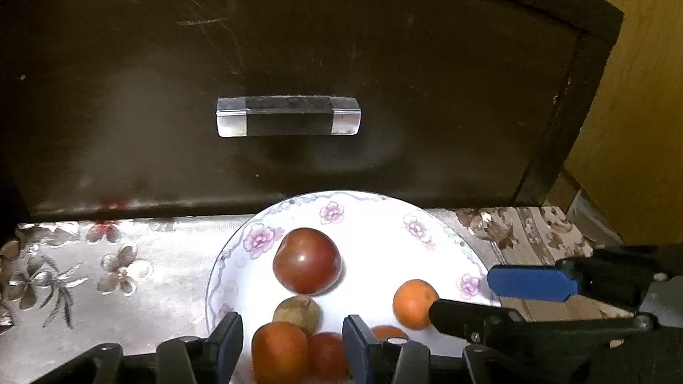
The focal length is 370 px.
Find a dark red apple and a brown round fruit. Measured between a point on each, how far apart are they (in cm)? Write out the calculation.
Dark red apple: pixel (306, 260), depth ≈ 21.8 cm
Brown round fruit: pixel (296, 311), depth ≈ 20.4 cm
Offset in the image plane ≈ 2.8 cm
Depth offset = 21.8 − 20.4 = 1.4 cm
Total distance = √(offset in the image plane² + depth offset²) = √(2.8² + 1.4²) = 3.1 cm
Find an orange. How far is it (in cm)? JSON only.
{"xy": [414, 303], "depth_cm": 21.0}
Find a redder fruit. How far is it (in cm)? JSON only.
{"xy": [327, 355], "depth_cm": 18.4}
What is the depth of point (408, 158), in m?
0.268
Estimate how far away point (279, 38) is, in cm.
19.5
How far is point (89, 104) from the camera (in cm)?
20.7
